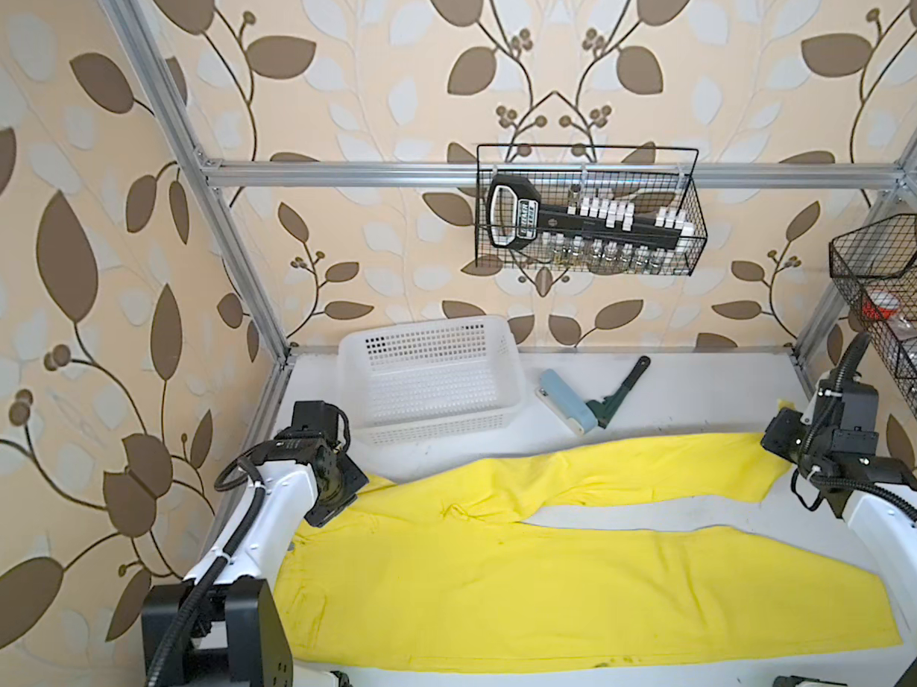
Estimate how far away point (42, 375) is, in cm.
64.7
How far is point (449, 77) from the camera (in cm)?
83.5
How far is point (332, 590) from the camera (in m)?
0.878
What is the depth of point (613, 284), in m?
1.139
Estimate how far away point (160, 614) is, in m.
0.425
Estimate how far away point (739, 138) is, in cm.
90.3
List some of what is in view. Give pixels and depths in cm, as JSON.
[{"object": "white plastic basket", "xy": [408, 379], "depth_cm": 118.0}, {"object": "red item in wire basket", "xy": [885, 305], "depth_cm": 82.2}, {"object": "black socket set rail", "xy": [517, 214], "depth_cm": 86.5}, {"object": "green pipe wrench", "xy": [605, 408], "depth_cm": 111.5}]
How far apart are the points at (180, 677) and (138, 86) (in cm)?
83.7
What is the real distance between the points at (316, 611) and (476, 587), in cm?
25.2
